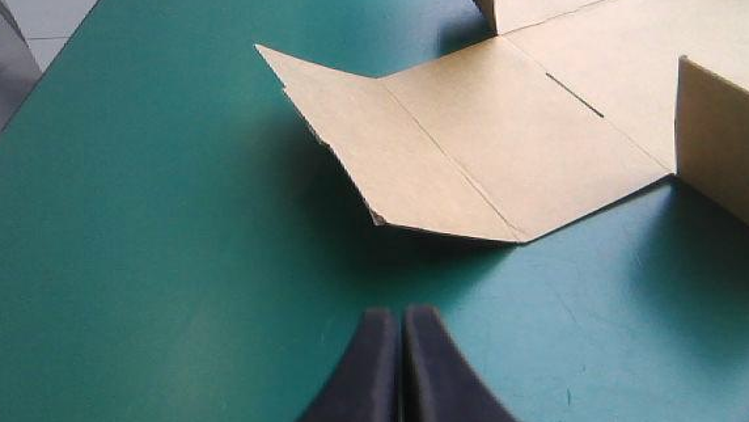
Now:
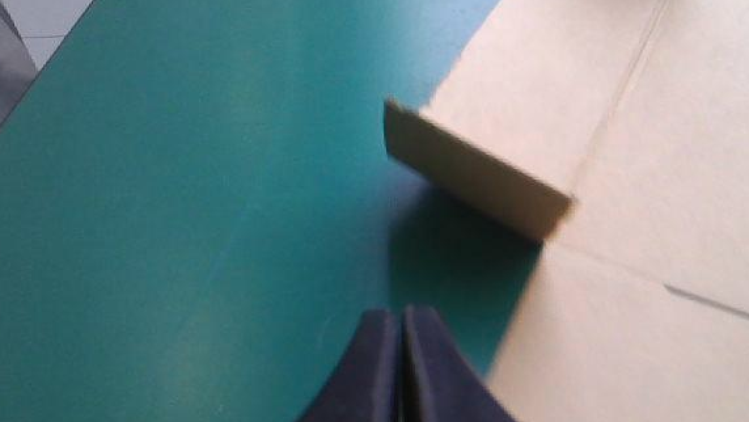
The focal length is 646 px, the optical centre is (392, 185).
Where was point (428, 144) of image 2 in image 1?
moved
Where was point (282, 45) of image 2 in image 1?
[283, 46]
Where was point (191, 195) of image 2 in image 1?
[194, 196]
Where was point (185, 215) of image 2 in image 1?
[187, 216]
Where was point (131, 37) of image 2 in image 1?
[134, 38]
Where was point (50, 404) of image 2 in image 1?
[54, 404]
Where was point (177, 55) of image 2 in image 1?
[179, 57]
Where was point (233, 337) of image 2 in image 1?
[236, 337]
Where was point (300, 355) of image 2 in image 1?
[302, 355]
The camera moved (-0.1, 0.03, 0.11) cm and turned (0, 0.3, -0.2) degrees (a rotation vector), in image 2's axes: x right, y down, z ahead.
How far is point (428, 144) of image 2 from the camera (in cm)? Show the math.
In image 1: it moved, so can't triangulate
Estimated depth ≈ 33.0 cm
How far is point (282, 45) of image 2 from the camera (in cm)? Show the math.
In image 1: (283, 46)
Lens distortion: small
Without the rotation = (283, 46) rotated by (0, -0.3, 0.2) degrees = (280, 45)
Shift in x = 280 − 282 = -2 px, too small to triangulate
Estimated depth ≈ 50.0 cm
